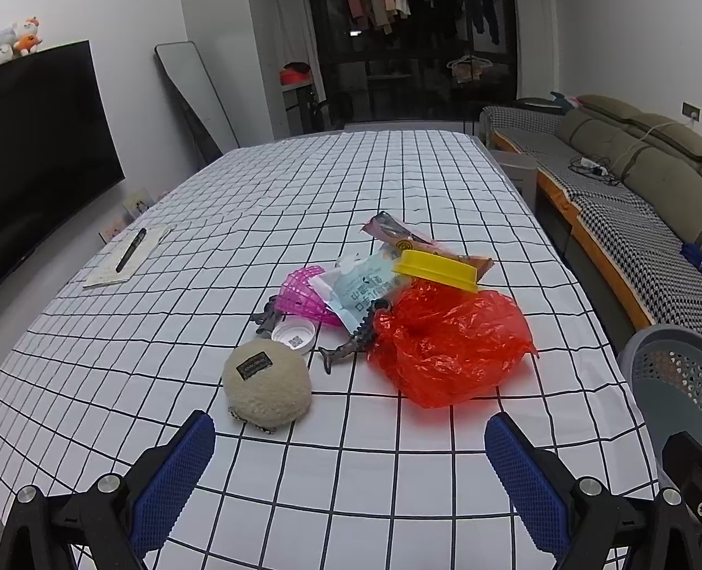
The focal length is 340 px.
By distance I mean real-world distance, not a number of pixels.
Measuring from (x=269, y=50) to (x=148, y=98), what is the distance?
107.1 centimetres

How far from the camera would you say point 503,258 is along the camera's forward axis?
0.38 meters

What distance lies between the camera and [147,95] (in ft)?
5.06

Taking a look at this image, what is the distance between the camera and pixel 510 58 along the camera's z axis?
279.7 cm

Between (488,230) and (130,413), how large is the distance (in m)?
0.48

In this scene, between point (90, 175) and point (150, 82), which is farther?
point (150, 82)

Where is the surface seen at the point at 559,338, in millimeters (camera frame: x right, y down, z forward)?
(193, 45, 268)

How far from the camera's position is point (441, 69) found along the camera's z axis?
299.0 cm

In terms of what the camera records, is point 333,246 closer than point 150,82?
Yes

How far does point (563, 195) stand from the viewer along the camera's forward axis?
128.5 cm

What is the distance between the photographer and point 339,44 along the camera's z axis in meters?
3.01

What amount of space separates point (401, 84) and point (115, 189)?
3.03 meters

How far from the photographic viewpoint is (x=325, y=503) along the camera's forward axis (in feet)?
0.60

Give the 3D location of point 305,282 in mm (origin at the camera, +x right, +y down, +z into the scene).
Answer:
(-41, -3, 304)

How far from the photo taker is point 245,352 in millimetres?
245

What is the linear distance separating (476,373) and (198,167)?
245.2 cm

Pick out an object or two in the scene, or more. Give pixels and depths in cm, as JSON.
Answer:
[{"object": "beige fuzzy ball", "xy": [268, 381], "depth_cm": 22.2}, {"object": "brown snack wrapper", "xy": [394, 235], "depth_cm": 30.2}, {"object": "crumpled red plastic bag", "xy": [451, 345], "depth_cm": 22.3}, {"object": "table", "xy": [350, 194], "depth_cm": 57.6}, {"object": "yellow bowl", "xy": [435, 271], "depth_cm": 24.1}, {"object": "white cap", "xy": [293, 335], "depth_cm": 31.0}]
